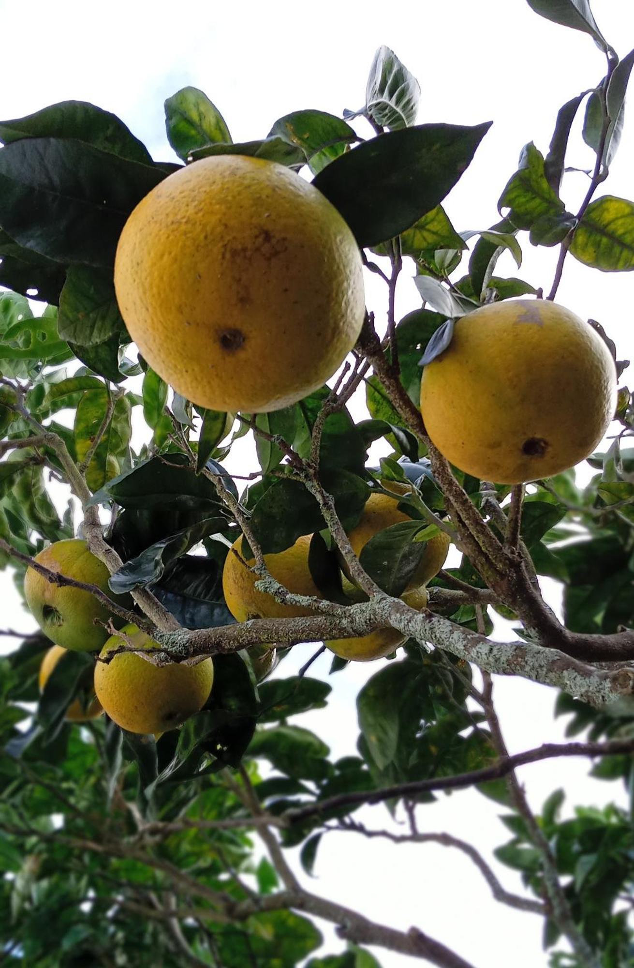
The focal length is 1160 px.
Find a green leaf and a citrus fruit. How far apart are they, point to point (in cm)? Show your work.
Green leaf: pixel (390, 171), depth: about 41.4 cm
Citrus fruit: pixel (240, 282), depth: about 37.3 cm
Difference in the image plane: about 6.9 cm
Depth difference = 41.4 - 37.3 = 4.1 cm
Total distance = sqrt(difference in the image plane^2 + depth difference^2) = sqrt(6.9^2 + 4.1^2) = 8.0 cm
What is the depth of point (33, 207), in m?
0.421
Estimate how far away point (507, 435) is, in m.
0.414
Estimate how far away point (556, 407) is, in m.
0.408
